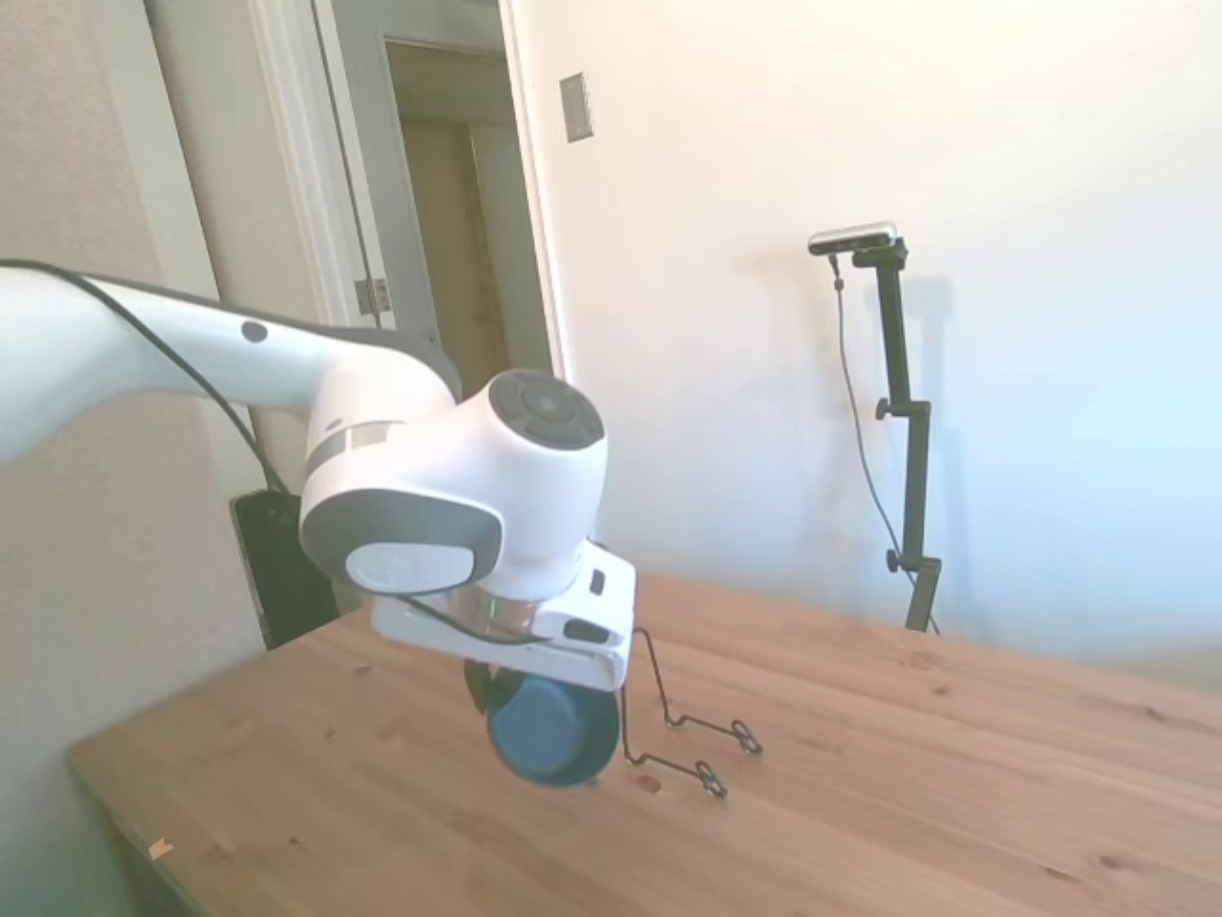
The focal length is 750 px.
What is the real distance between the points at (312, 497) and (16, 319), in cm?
14.8
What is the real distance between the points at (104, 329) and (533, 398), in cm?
21.7
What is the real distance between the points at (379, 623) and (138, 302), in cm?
27.4
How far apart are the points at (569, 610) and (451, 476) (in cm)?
14.1
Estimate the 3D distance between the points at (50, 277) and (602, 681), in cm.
42.1
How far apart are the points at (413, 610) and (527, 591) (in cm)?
12.2
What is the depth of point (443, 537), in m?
0.402
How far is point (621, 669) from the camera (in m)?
0.544
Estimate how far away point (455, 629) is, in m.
0.551
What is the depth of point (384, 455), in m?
0.401
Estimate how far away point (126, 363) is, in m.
0.403
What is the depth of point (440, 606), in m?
0.536
